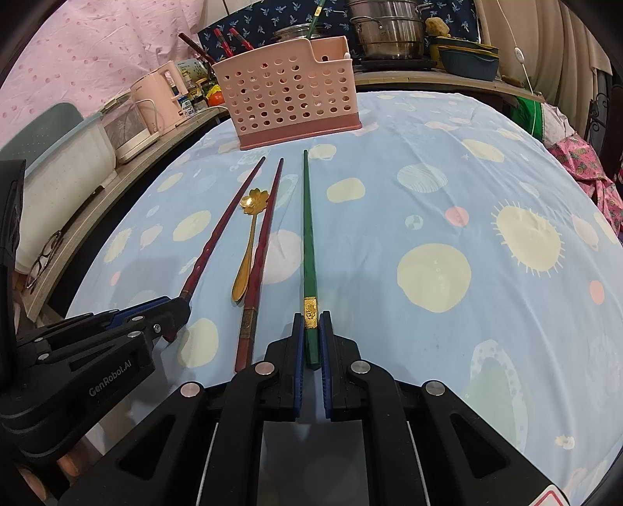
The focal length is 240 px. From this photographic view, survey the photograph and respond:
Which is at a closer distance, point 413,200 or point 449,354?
point 449,354

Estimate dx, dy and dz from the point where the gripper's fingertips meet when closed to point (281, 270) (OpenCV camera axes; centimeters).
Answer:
(-2.2, -3.1, 2.9)

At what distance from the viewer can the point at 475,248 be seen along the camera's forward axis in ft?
0.437

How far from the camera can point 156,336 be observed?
115 millimetres

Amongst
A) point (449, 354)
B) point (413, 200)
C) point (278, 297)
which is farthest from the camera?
point (413, 200)

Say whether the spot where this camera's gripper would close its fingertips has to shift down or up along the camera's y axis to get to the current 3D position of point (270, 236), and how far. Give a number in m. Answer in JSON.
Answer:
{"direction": "up", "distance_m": 0.056}

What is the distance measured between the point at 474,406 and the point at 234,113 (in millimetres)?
398

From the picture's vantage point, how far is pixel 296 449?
0.085 metres

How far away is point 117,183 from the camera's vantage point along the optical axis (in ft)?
1.115

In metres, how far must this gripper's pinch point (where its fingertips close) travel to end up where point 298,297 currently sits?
0.022

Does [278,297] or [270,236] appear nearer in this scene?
[278,297]

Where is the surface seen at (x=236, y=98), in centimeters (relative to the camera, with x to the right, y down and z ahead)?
(-10.7, -22.8, 26.9)

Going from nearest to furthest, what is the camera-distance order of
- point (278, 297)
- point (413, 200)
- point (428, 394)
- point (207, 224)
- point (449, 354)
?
point (428, 394), point (449, 354), point (278, 297), point (413, 200), point (207, 224)

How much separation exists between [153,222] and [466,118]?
49.0cm

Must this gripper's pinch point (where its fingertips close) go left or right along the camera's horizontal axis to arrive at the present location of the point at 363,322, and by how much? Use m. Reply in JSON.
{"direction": "right", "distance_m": 0.026}

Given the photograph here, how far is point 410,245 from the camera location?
0.148m

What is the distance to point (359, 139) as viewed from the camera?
10.41 inches

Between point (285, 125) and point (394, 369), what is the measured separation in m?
0.321

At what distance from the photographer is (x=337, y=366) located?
0.080m

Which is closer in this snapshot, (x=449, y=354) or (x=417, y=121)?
(x=449, y=354)

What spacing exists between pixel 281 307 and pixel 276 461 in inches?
3.43

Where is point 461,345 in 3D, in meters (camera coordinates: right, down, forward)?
(0.075, 0.042, 0.100)

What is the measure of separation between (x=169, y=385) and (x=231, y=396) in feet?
0.312

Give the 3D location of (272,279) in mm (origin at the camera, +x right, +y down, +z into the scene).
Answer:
(-26, 12, 155)

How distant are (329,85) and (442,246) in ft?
0.846

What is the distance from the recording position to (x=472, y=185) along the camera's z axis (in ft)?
0.560

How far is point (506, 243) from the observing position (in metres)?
0.128
